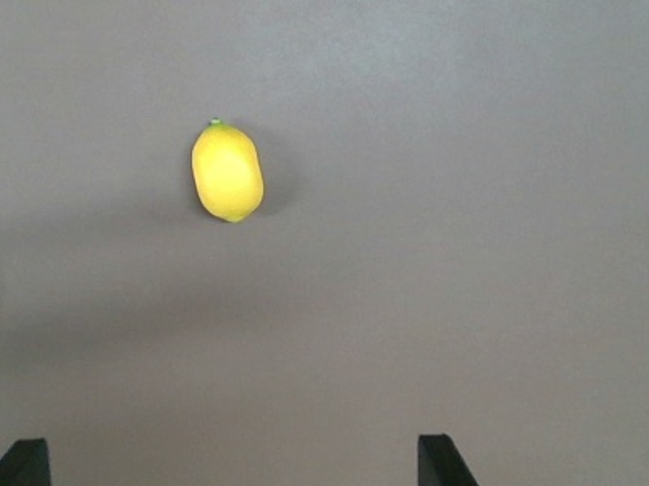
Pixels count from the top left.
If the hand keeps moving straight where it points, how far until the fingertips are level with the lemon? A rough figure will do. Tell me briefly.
About 39 centimeters along the axis.

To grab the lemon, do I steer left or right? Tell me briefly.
Easy: left.

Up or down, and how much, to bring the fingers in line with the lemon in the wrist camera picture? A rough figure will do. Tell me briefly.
It's 7 centimeters up.

